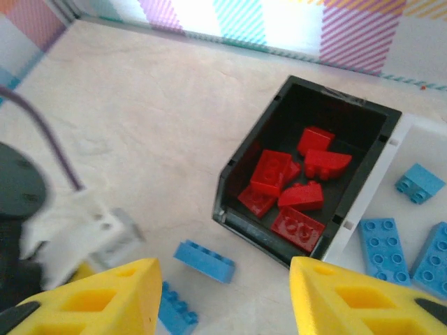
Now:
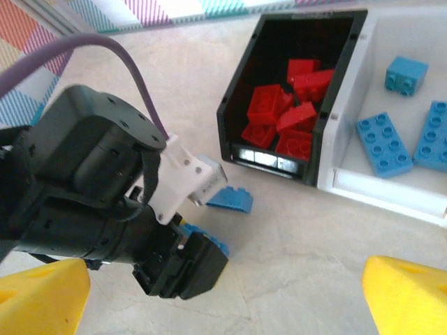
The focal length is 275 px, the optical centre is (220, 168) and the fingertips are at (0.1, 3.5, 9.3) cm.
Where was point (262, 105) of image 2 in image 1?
[268, 174]
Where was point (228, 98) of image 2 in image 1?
[236, 161]
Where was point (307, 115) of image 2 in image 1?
[314, 199]
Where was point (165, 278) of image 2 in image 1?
out of view
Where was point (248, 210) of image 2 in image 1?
[228, 281]
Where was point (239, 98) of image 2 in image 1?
[246, 160]
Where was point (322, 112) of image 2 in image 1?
[336, 215]
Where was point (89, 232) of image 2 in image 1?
out of view
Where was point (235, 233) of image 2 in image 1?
[209, 302]
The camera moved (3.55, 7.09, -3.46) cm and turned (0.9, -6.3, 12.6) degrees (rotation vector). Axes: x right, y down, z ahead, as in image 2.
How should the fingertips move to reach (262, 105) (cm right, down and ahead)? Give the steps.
In image 1: (268, 174)
Lens distortion: small
With the camera's turn undone = (268, 174) rotated by (-0.9, 6.3, -12.6) degrees = (300, 164)
Shift in y = 164 - 105 = 59 px
Pixels from centre = 164 - 168 = -4 px
Depth = (focal length * move down - pixels from centre * move ahead) / shift = (275 * 7.09 - (-4) * (-3.46)) / 59 = (1949.75 - 13.84) / 59 = 1935.91 / 59 = 32.8 cm
Right of the camera = (x - centre x) * depth / focal length = (262 - 220) * 32.8 / 275 = 5.0 cm
Down from the camera = (y - centre y) * depth / focal length = (105 - 168) * 32.8 / 275 = -7.5 cm
From the fingertips = (right, down, depth) - fingertips = (5.0, -7.5, 32.8) - (0.1, 3.5, 9.3) = (4.9, -11.0, 23.5) cm
Between the fingers? no
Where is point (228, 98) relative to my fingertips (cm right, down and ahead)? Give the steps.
In image 1: (236, 161)
Lens distortion: small
With the camera's turn undone = (236, 161) rotated by (-0.9, 6.3, -12.6) degrees = (265, 159)
Shift in y = 159 - 98 = 61 px
Pixels from centre = 159 - 168 = -9 px
Depth = (focal length * move down - pixels from centre * move ahead) / shift = (275 * 7.09 - (-9) * (-3.46)) / 61 = (1949.75 - 31.14) / 61 = 1918.61 / 61 = 31.5 cm
Right of the camera = (x - centre x) * depth / focal length = (228 - 220) * 31.5 / 275 = 0.9 cm
Down from the camera = (y - centre y) * depth / focal length = (98 - 168) * 31.5 / 275 = -8.0 cm
From the fingertips = (right, down, depth) - fingertips = (0.9, -8.0, 31.5) - (0.1, 3.5, 9.3) = (0.8, -11.5, 22.2) cm
Between the fingers? no
